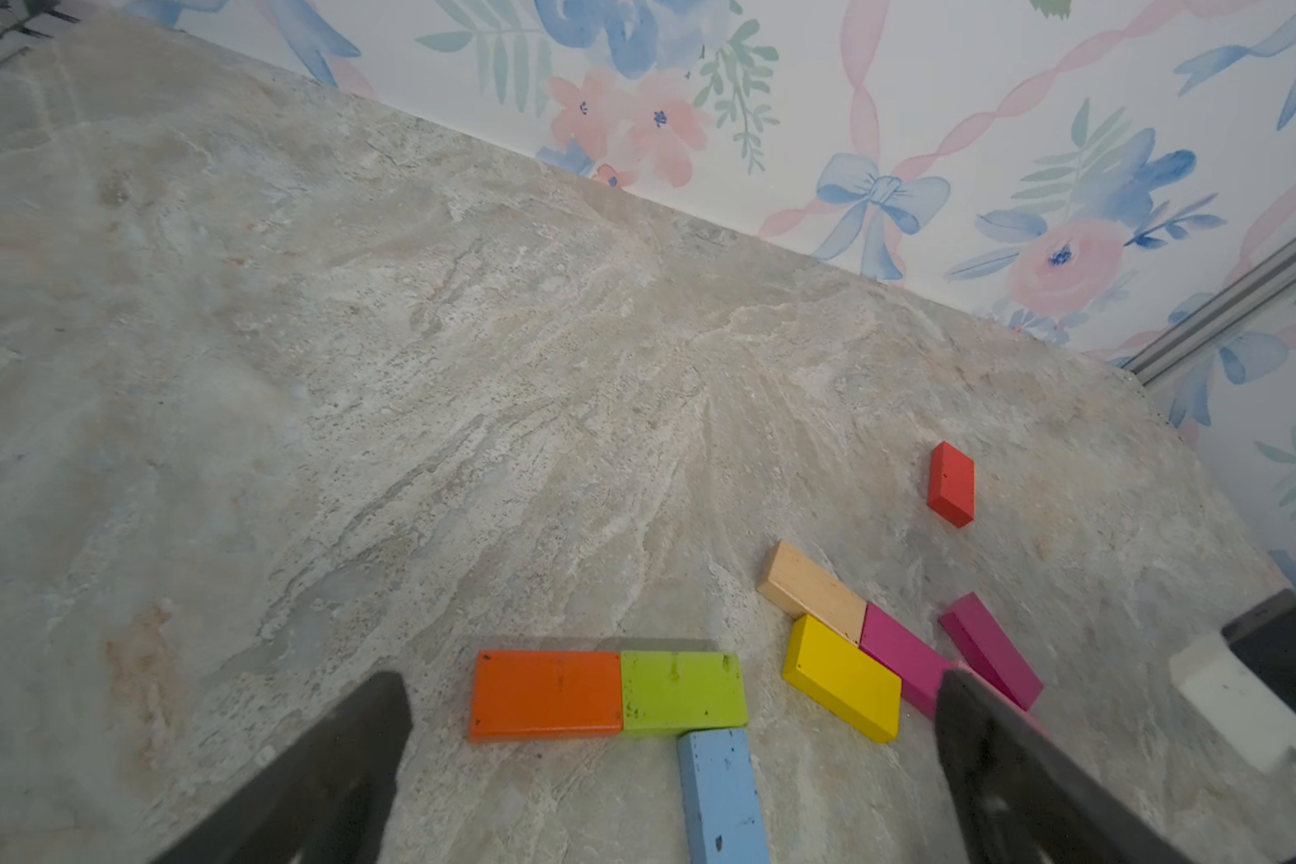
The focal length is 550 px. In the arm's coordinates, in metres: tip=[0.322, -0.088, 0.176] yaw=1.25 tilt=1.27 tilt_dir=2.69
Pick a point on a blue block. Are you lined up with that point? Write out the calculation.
Blue block: at (726, 807)
Where the gripper would land if lowered vertically: (503, 830)
Gap right in the picture ≈ 0.084 m
Gap up in the picture ≈ 0.009 m
Picture right, in the arm's axes = (cos(yaw), sin(yaw)) = (cos(1.25), sin(1.25)) = (0.315, 0.949)
Picture up, in the arm's axes = (-sin(yaw), cos(yaw)) = (-0.949, 0.315)
Move = gap right · picture right + gap up · picture up = 0.084 · (0.315, 0.949) + 0.009 · (-0.949, 0.315) = (0.018, 0.083) m
Target = tip + move = (0.322, -0.088) + (0.018, 0.083) = (0.340, -0.005) m
Length of the move = √(0.018² + 0.083²) = 0.085 m
Lined up (within 0.02 m)? 0.085 ≥ 0.02, so no
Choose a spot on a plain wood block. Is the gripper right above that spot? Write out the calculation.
Plain wood block: at (797, 584)
Where the gripper would land if lowered vertically: (503, 830)
Gap right in the picture ≈ 0.133 m
Gap up in the picture ≈ 0.104 m
Picture right, in the arm's axes = (cos(yaw), sin(yaw)) = (cos(1.25), sin(1.25)) = (0.315, 0.949)
Picture up, in the arm's axes = (-sin(yaw), cos(yaw)) = (-0.949, 0.315)
Move = gap right · picture right + gap up · picture up = 0.133 · (0.315, 0.949) + 0.104 · (-0.949, 0.315) = (-0.057, 0.159) m
Target = tip + move = (0.322, -0.088) + (-0.057, 0.159) = (0.265, 0.071) m
Length of the move = √((-0.057)² + 0.159²) = 0.169 m
Lined up (within 0.02 m)? 0.169 ≥ 0.02, so no
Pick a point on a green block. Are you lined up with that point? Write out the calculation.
Green block: at (682, 687)
Where the gripper would land if lowered vertically: (503, 830)
Gap right in the picture ≈ 0.065 m
Gap up in the picture ≈ 0.049 m
Picture right, in the arm's axes = (cos(yaw), sin(yaw)) = (cos(1.25), sin(1.25)) = (0.315, 0.949)
Picture up, in the arm's axes = (-sin(yaw), cos(yaw)) = (-0.949, 0.315)
Move = gap right · picture right + gap up · picture up = 0.065 · (0.315, 0.949) + 0.049 · (-0.949, 0.315) = (-0.026, 0.077) m
Target = tip + move = (0.322, -0.088) + (-0.026, 0.077) = (0.296, -0.011) m
Length of the move = √((-0.026)² + 0.077²) = 0.081 m
Lined up (within 0.02 m)? 0.081 ≥ 0.02, so no
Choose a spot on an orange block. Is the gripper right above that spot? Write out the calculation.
Orange block: at (545, 693)
Where the gripper would land if lowered vertically: (503, 830)
Gap right in the picture ≈ 0.005 m
Gap up in the picture ≈ 0.040 m
Picture right, in the arm's axes = (cos(yaw), sin(yaw)) = (cos(1.25), sin(1.25)) = (0.315, 0.949)
Picture up, in the arm's axes = (-sin(yaw), cos(yaw)) = (-0.949, 0.315)
Move = gap right · picture right + gap up · picture up = 0.005 · (0.315, 0.949) + 0.040 · (-0.949, 0.315) = (-0.036, 0.017) m
Target = tip + move = (0.322, -0.088) + (-0.036, 0.017) = (0.286, -0.071) m
Length of the move = √((-0.036)² + 0.017²) = 0.040 m
Lined up (within 0.02 m)? 0.040 ≥ 0.02, so no
